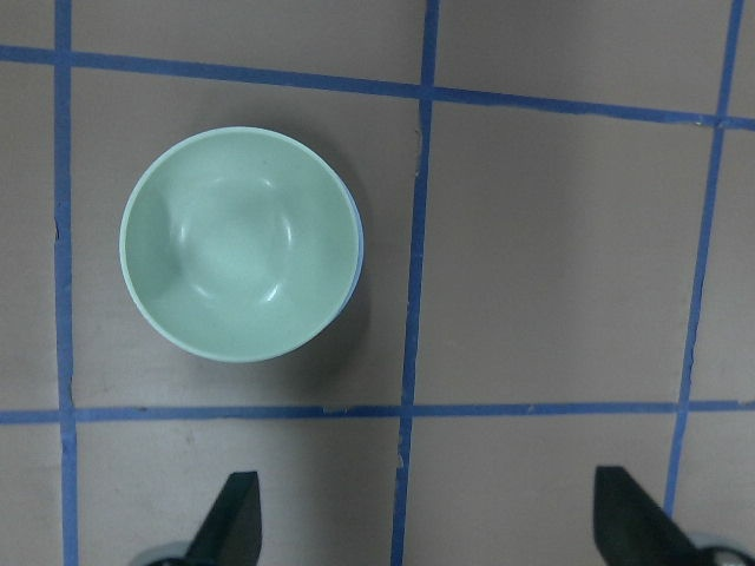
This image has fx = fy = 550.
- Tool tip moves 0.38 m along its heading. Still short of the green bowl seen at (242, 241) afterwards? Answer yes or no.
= No.
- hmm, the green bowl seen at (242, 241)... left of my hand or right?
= left
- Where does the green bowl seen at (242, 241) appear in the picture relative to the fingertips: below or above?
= Above.
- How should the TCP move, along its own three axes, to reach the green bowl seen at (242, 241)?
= 0.108 m to the left, 0.063 m up, 0.220 m forward.
